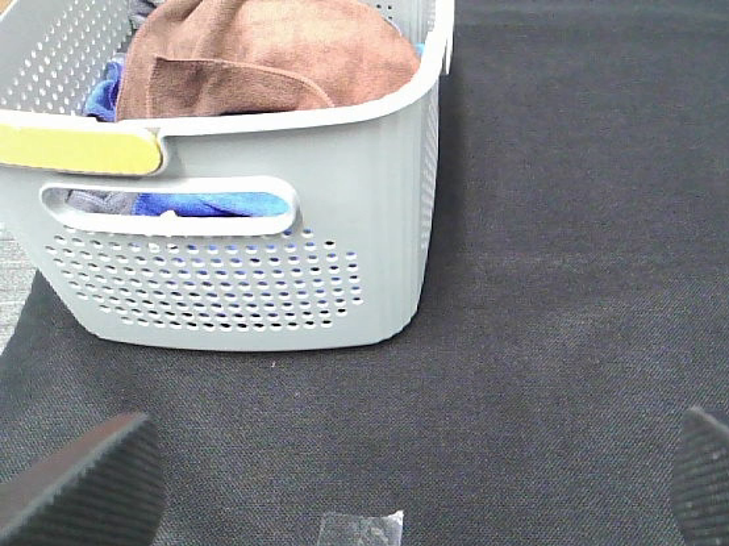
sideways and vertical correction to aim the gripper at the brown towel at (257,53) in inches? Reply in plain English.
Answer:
4.3 inches left and 2.5 inches up to line up with the brown towel at (257,53).
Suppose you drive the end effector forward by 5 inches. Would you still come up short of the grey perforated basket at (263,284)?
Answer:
Yes.
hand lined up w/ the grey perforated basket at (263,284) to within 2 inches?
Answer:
No.
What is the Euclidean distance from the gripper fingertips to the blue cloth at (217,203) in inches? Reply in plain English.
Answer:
Approximately 11.8 inches.
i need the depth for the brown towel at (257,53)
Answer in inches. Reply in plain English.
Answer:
Around 18.1 inches.
